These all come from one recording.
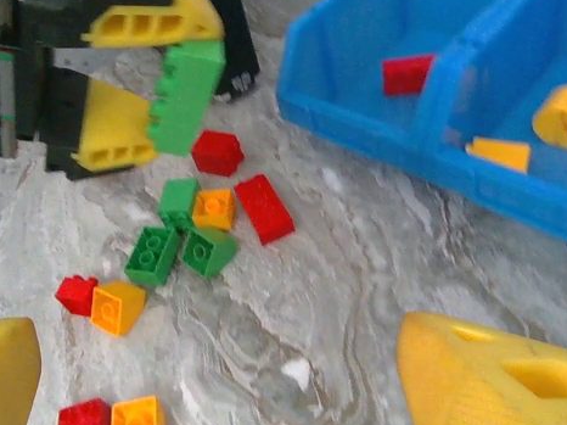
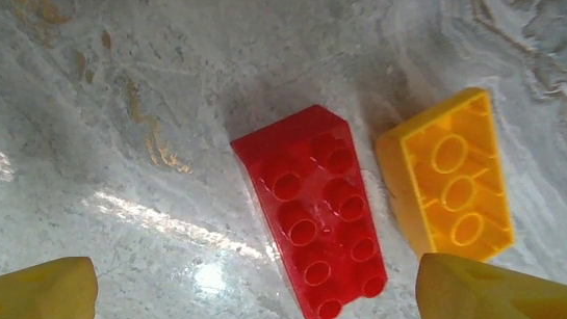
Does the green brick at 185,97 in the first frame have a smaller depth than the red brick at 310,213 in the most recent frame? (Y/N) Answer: N
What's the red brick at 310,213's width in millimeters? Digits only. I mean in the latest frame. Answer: 30
